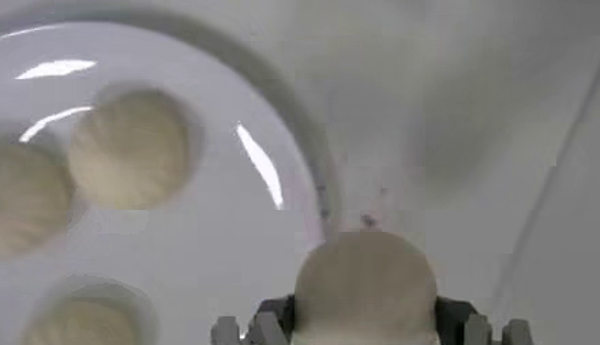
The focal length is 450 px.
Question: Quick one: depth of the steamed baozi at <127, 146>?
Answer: Around 323 mm

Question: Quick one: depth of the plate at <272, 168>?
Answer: Around 363 mm

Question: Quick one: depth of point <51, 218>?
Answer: Around 329 mm

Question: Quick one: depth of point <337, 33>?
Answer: Around 378 mm

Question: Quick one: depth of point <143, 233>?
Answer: Around 364 mm

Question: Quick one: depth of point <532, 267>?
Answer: Around 420 mm

